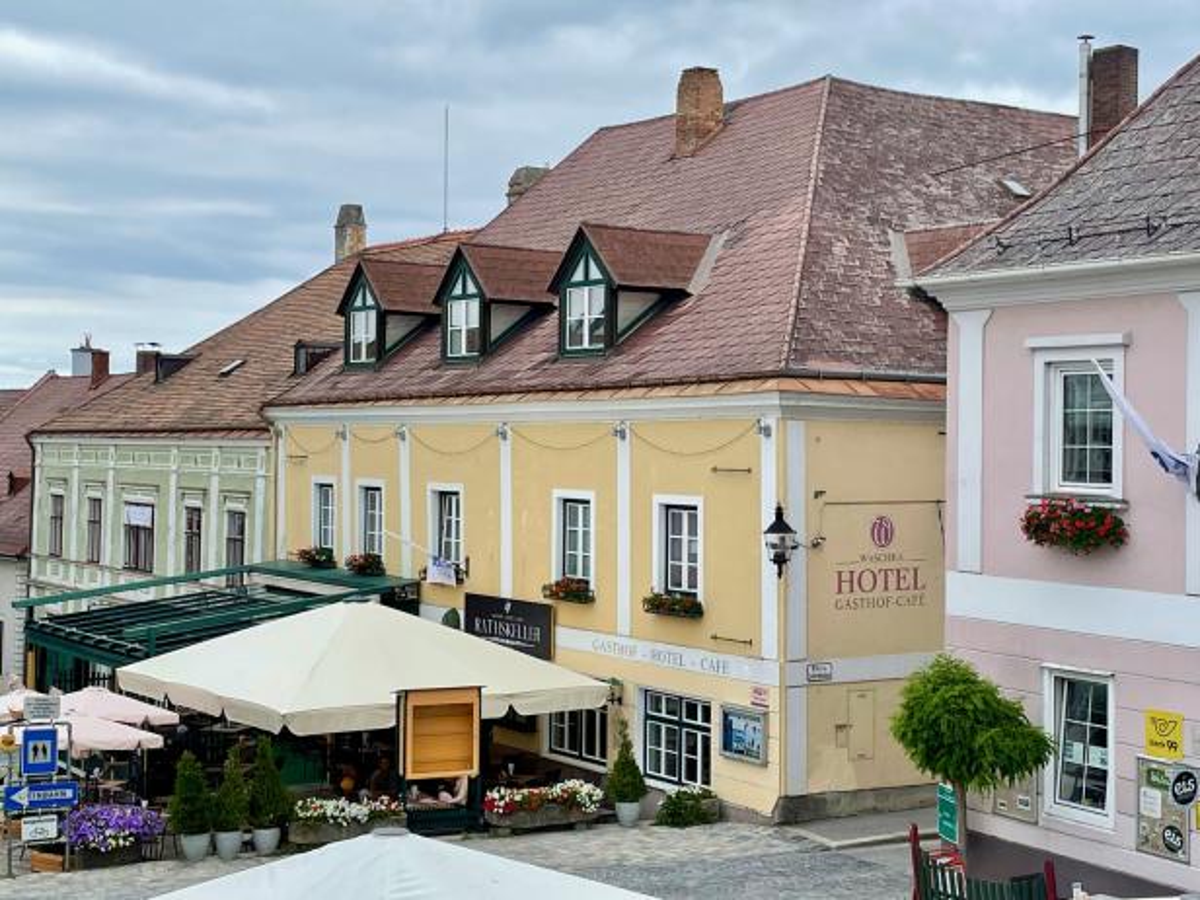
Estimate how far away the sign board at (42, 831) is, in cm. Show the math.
Edge pixels: (20, 829), (59, 829)
Physical size ~ 42.1 cm
Size in pixels = 59 - 20 = 39 px
Focal length ~ 1740 px
Distance from the camera = focal length * physical size / size in pixels = 1740 * 42.1 / 39 = 1878.3 cm
